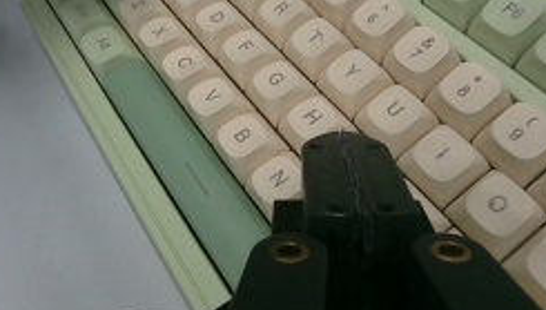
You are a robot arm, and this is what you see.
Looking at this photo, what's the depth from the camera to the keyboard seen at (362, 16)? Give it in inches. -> The estimated depth of the keyboard seen at (362, 16) from the camera is 5.9 in.
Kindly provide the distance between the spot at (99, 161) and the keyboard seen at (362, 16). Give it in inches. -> In the real scene, the spot at (99, 161) and the keyboard seen at (362, 16) are separated by 4.4 in, point to point.
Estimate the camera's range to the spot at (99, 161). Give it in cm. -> From the viewpoint of this photo, the spot at (99, 161) is 18.8 cm away.
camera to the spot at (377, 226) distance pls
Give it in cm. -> From where the picture was taken, the spot at (377, 226) is about 7.1 cm away.
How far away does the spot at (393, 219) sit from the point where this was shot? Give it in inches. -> The spot at (393, 219) lies at roughly 2.8 in from the camera.
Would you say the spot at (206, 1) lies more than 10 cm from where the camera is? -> Yes
